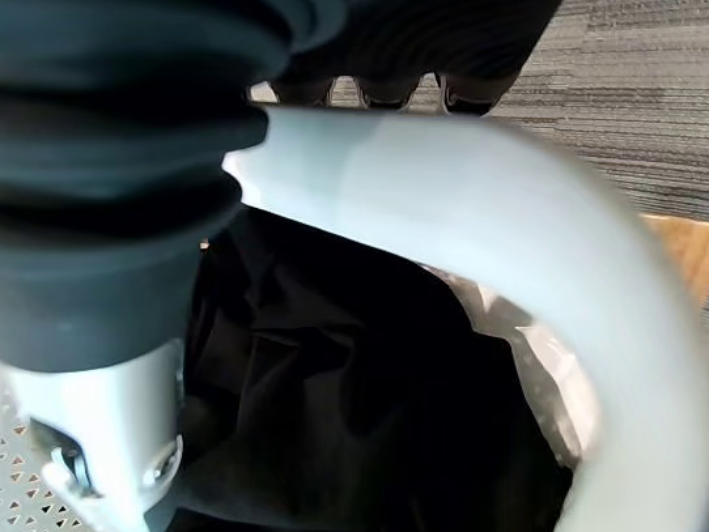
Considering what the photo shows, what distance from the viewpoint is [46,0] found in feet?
0.118

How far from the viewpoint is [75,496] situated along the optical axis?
0.221 feet

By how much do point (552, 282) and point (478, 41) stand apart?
0.159ft

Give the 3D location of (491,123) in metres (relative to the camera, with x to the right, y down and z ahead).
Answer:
(0.027, -0.028, 0.085)

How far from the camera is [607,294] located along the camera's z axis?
8.6 centimetres

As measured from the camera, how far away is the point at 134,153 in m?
0.045

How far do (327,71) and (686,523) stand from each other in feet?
0.418

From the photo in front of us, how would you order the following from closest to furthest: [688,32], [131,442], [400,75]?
[131,442]
[400,75]
[688,32]

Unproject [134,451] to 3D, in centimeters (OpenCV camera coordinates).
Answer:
(-3.6, 3.1, 6.5)

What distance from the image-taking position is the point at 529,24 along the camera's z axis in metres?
0.075

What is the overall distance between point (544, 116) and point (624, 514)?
23.93 inches

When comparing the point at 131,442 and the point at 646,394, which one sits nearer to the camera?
the point at 131,442

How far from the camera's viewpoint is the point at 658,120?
0.513 metres

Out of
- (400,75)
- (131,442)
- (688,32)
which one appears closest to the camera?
(131,442)

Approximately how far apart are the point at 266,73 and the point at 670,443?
107 mm

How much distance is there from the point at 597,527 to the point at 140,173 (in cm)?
12.9

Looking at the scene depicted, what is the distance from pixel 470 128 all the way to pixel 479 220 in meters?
0.019

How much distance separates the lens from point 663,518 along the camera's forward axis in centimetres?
9.0

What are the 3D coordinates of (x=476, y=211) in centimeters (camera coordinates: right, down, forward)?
(2.6, -1.2, 9.0)

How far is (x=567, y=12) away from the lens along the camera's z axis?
59.9 cm

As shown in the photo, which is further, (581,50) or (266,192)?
(581,50)

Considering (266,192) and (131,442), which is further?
(266,192)

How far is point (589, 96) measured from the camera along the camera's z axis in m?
0.567
